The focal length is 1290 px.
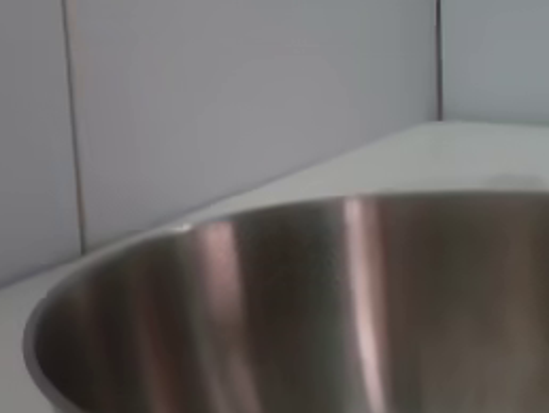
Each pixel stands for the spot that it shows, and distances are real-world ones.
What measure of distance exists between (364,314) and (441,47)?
0.598 m

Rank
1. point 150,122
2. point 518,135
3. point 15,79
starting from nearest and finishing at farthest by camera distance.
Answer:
point 15,79 → point 150,122 → point 518,135

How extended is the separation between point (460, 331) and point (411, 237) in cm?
3.5

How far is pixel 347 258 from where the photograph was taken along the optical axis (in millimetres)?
432

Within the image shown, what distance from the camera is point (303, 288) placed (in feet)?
1.399

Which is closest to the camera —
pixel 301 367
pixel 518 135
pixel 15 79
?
pixel 301 367

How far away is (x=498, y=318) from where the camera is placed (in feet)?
1.401

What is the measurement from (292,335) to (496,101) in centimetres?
60.0

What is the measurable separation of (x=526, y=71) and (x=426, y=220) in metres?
0.558

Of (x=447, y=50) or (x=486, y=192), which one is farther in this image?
(x=447, y=50)

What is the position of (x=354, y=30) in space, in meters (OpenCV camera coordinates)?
(0.055, -0.121, 0.893)

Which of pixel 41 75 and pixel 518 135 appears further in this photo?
pixel 518 135

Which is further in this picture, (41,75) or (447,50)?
(447,50)

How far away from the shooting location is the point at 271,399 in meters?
0.414

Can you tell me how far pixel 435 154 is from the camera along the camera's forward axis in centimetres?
89.3

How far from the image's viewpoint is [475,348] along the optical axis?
42.8cm

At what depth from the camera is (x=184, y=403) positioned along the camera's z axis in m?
0.392

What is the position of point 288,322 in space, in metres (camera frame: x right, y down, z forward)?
(0.004, 0.038, 0.422)

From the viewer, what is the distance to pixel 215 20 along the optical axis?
0.764m

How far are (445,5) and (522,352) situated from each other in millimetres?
604

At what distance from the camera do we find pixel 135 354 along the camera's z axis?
1.242 ft

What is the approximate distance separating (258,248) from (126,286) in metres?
0.055

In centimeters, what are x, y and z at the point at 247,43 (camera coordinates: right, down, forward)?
(-1.6, -10.0, 79.4)
